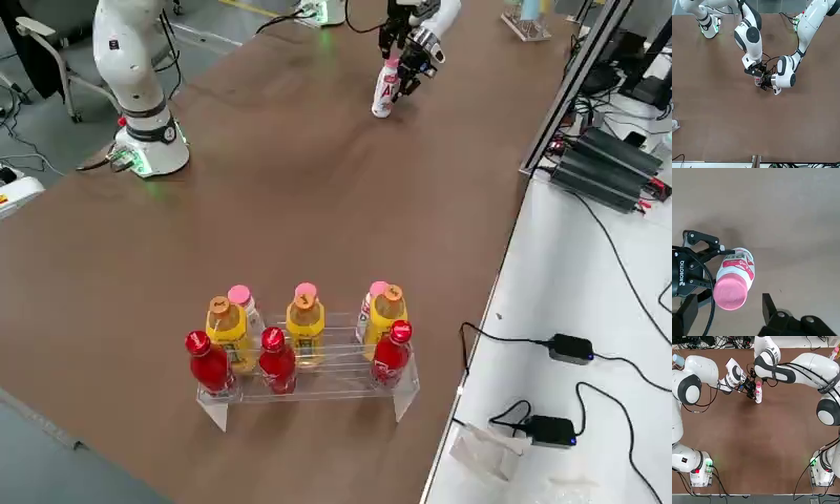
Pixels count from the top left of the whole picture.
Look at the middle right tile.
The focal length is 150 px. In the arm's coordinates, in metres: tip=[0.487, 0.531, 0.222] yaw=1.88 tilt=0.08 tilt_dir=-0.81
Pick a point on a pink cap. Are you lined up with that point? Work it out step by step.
Pink cap: at (730, 292)
Going straight down, the gripper lands at: (732, 292)
Error right in the picture ≈ -0.003 m
Error up in the picture ≈ 0.000 m
Picture right, in the arm's axes = (cos(yaw), sin(yaw)) = (cos(1.88), sin(1.88)) = (-0.304, 0.953)
Picture up, in the arm's axes = (-sin(yaw), cos(yaw)) = (-0.953, -0.304)
Move = error right · picture right + error up · picture up = -0.003 · (-0.304, 0.953) + 0.000 · (-0.953, -0.304) = (0.001, -0.003) m
Target = tip + move = (0.487, 0.531) + (0.001, -0.003) = (0.488, 0.528) m
Length of the move = √(0.001² + (-0.003)²) = 0.003 m
Lined up (within 0.02 m)? 0.003 < 0.02, so yes
